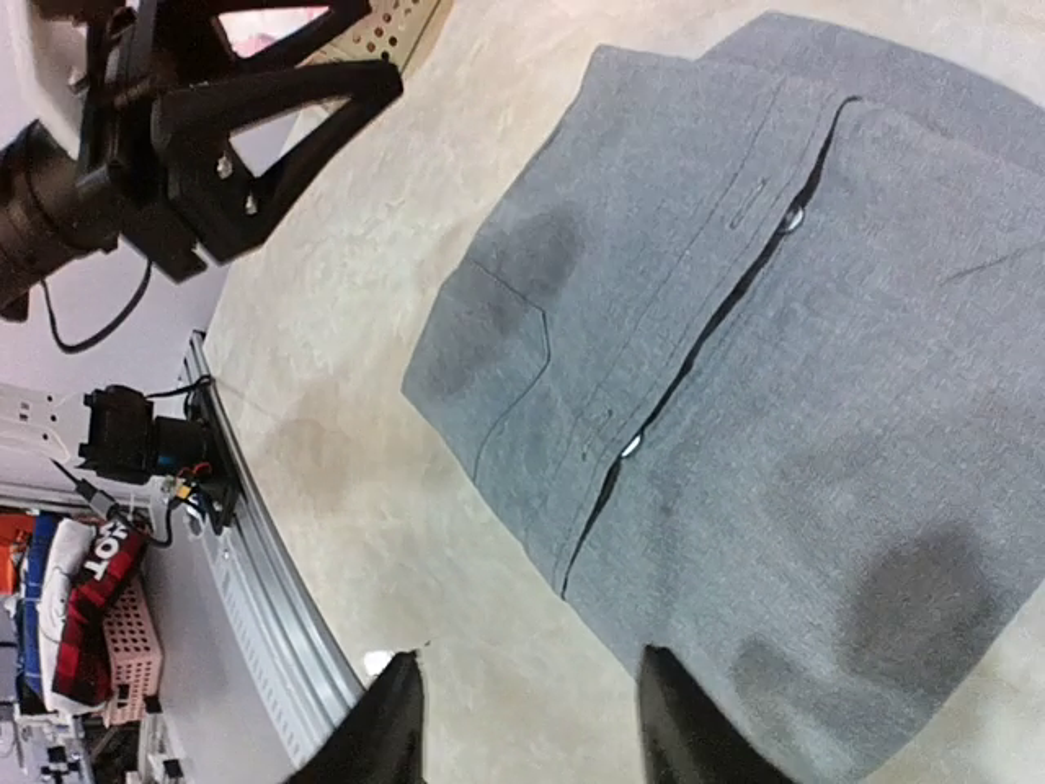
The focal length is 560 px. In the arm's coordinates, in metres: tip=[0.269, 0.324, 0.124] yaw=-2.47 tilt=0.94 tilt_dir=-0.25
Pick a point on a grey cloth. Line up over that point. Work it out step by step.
Grey cloth: pixel (818, 526)
Spot straight below the gripper: (706, 613)
Error right in the picture ≈ 0.038 m
Error up in the picture ≈ 0.025 m
Picture right, in the arm's axes = (cos(yaw), sin(yaw)) = (cos(-2.47), sin(-2.47)) = (-0.783, -0.622)
Picture up, in the arm's axes = (-sin(yaw), cos(yaw)) = (0.622, -0.783)
Move = error right · picture right + error up · picture up = 0.038 · (-0.783, -0.622) + 0.025 · (0.622, -0.783) = (-0.014, -0.043) m
New position = tip + move = (0.269, 0.324) + (-0.014, -0.043) = (0.255, 0.281) m
Distance to move = √((-0.014)² + (-0.043)²) = 0.045 m
Already lined up (within 0.02 m)? 0.045 ≥ 0.02, so no
